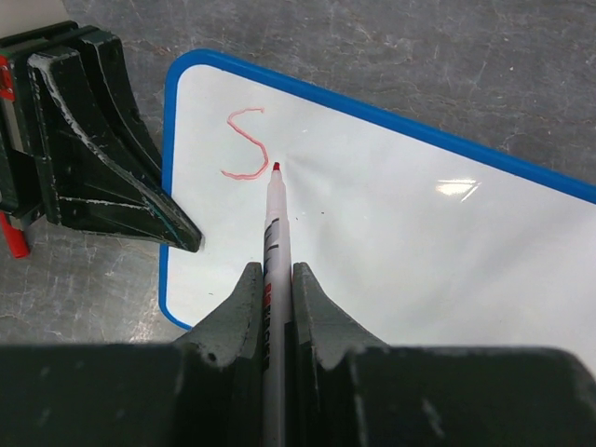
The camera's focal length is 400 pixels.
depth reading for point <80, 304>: 32.8 cm
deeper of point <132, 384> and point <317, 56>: Point <317, 56>
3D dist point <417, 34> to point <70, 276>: 36.0 cm
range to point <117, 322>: 32.8 cm
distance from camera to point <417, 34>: 34.8 cm
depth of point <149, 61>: 34.4 cm
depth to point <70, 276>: 33.0 cm
